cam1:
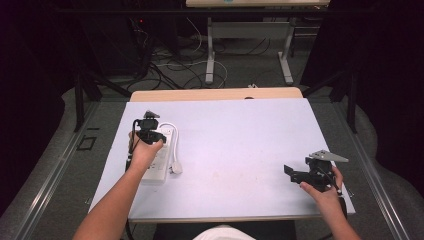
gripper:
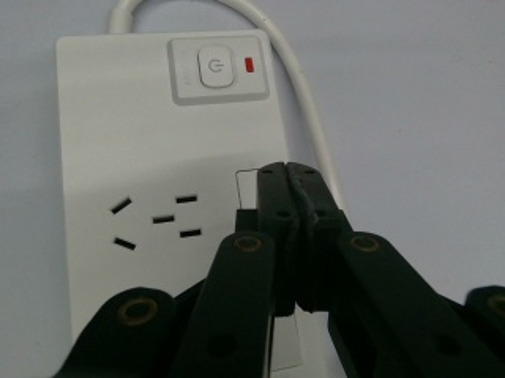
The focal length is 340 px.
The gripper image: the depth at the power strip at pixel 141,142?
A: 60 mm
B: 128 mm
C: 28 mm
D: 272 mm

B

